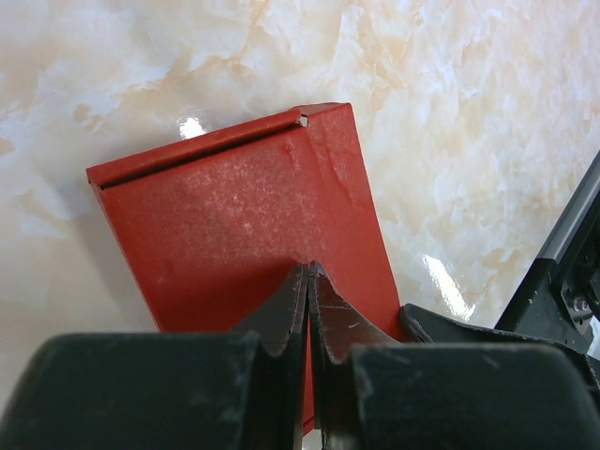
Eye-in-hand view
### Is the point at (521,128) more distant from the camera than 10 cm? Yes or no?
yes

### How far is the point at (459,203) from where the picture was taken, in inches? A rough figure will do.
about 10 in

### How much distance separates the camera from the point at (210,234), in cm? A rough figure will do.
about 13 cm

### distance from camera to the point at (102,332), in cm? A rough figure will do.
about 14 cm

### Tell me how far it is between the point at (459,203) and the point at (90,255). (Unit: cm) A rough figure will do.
about 22 cm

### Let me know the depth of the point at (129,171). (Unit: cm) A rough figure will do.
about 12 cm

